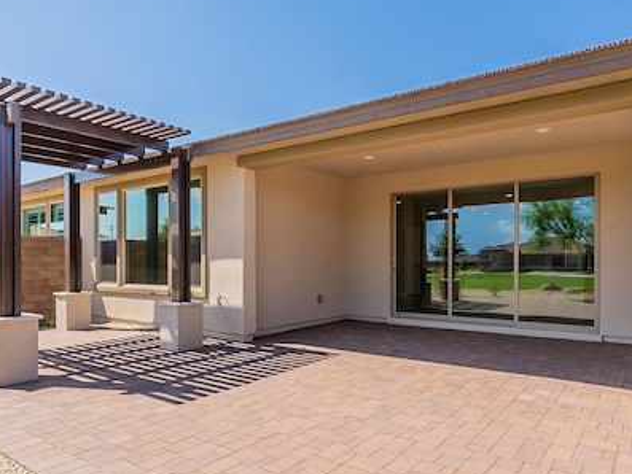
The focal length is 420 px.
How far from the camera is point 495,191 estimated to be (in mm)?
7478

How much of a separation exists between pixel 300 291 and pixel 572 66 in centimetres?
582

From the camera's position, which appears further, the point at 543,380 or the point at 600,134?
the point at 600,134

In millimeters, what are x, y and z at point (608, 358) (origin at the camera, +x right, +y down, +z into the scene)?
(3969, 1647, 5181)

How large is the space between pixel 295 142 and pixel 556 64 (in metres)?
3.64

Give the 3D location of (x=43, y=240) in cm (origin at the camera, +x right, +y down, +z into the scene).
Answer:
(-567, 13, 983)

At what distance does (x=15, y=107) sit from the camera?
5549 mm

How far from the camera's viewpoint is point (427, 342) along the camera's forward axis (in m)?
6.56

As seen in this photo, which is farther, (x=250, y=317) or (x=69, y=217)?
(x=69, y=217)

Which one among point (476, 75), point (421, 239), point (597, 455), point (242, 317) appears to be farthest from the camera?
point (421, 239)

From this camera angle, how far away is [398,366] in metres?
5.23

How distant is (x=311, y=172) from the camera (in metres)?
8.53

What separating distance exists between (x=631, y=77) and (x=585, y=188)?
3.27 metres

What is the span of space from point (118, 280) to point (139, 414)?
20.0 ft

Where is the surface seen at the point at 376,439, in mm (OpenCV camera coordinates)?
(473, 1558, 3118)

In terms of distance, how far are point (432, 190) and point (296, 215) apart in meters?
2.69

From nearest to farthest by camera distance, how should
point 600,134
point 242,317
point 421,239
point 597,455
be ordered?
1. point 597,455
2. point 600,134
3. point 242,317
4. point 421,239

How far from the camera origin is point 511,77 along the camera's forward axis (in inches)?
162

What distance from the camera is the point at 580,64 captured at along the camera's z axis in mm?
3761

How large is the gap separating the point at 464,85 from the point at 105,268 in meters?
8.43

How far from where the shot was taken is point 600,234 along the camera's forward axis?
633 centimetres

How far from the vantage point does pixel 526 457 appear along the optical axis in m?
2.71
